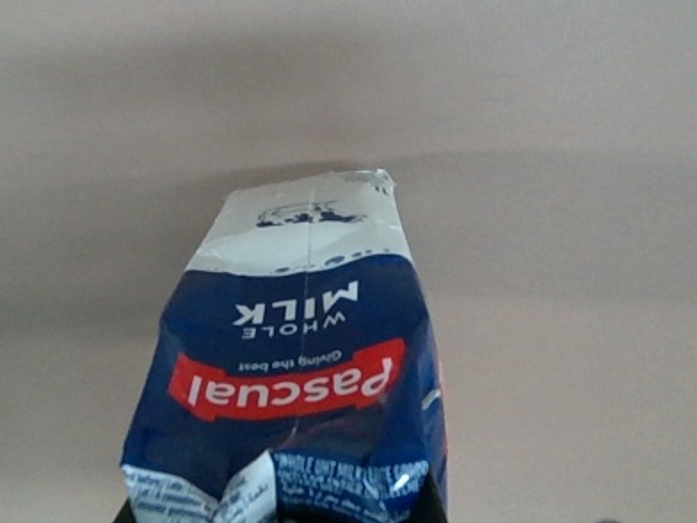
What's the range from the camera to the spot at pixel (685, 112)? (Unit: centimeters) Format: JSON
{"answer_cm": 34.6}

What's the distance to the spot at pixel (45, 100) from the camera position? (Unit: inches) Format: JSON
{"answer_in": 13.7}

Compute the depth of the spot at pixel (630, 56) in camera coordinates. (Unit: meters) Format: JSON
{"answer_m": 0.336}

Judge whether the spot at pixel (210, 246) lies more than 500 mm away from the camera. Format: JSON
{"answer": false}

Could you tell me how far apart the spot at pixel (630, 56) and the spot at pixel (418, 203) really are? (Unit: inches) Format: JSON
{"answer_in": 5.0}

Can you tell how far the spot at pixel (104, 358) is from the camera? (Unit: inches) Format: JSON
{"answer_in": 16.2}

